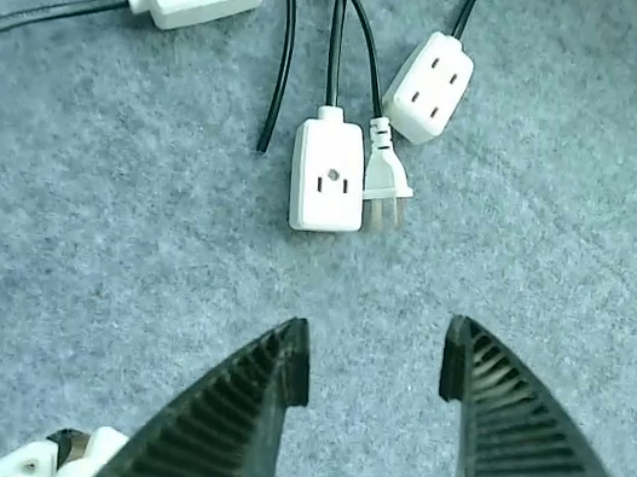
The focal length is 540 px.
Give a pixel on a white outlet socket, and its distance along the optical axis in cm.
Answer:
(325,172), 24.1 cm

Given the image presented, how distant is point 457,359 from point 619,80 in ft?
0.900

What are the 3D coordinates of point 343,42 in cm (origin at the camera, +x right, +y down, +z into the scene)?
(1.2, -9.6, 26.6)

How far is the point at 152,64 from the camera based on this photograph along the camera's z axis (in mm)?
241

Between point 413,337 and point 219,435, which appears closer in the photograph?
point 219,435

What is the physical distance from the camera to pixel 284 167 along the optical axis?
25.7 centimetres

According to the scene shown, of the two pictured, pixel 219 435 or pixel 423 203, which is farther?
pixel 423 203

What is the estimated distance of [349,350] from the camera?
26.5 cm

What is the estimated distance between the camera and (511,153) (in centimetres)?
29.3

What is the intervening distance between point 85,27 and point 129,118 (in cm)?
4.1

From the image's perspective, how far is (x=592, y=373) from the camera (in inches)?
12.10

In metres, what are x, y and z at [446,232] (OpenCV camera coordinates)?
(0.067, -0.003, 0.282)

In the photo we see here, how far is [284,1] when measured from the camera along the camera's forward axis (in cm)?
25.7

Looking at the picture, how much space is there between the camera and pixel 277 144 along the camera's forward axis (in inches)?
10.08

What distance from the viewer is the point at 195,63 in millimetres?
246

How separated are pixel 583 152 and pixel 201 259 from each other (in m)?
0.221

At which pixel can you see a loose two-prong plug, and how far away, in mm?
(384, 178), 255 mm

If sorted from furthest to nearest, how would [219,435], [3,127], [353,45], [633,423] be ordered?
[633,423]
[353,45]
[3,127]
[219,435]

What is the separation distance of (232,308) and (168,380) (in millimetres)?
40
